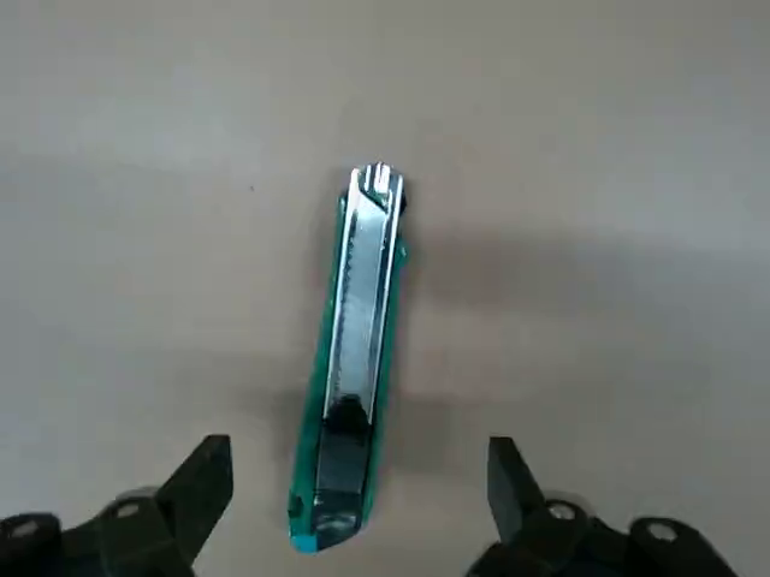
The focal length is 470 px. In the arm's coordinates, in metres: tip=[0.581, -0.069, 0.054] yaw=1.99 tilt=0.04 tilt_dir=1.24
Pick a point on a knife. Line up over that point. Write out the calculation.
Knife: at (351, 360)
Going straight down, the gripper lands at: (365, 403)
Error right in the picture ~ -0.005 m
Error up in the picture ~ 0.019 m
Picture right, in the arm's axes = (cos(yaw), sin(yaw)) = (cos(1.99), sin(1.99)) = (-0.407, 0.913)
Picture up, in the arm's axes = (-sin(yaw), cos(yaw)) = (-0.913, -0.407)
Move = error right * picture right + error up * picture up = -0.005 * (-0.407, 0.913) + 0.019 * (-0.913, -0.407) = (-0.015, -0.012) m
Goal = tip + move = (0.581, -0.069) + (-0.015, -0.012) = (0.566, -0.081) m
Distance to move = sqrt((-0.015)**2 + (-0.012)**2) = 0.019 m
Lined up already (within 0.02 m)? 0.019 < 0.02, so yes
